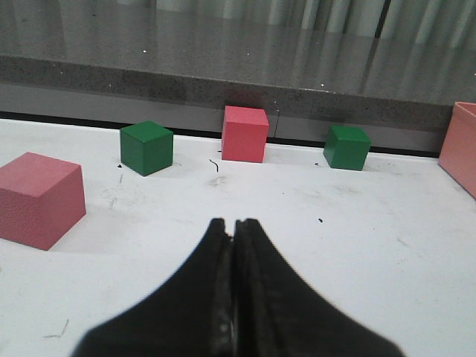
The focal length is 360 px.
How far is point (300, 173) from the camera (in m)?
0.51
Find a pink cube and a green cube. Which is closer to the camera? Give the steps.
Pink cube: at (39, 198), depth ≈ 30.4 cm
Green cube: at (146, 147), depth ≈ 44.1 cm
Depths: 30.4 < 44.1
Answer: pink cube
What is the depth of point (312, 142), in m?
0.60
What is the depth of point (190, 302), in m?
0.07
